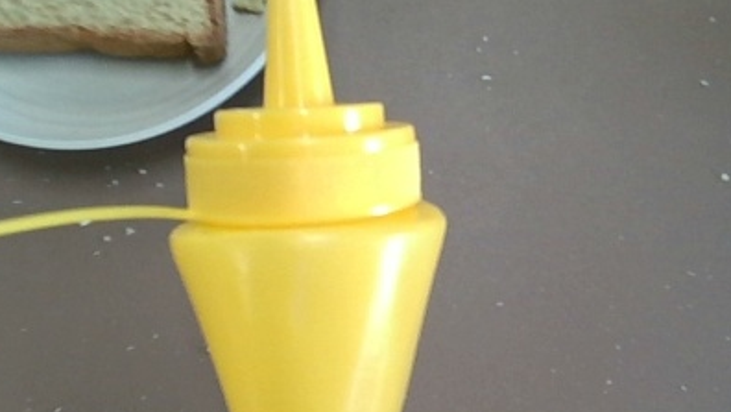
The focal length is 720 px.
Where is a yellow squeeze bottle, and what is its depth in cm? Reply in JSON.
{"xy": [307, 250], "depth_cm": 10.0}
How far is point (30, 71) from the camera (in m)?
0.298
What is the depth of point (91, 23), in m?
0.283
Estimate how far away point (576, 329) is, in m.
0.302
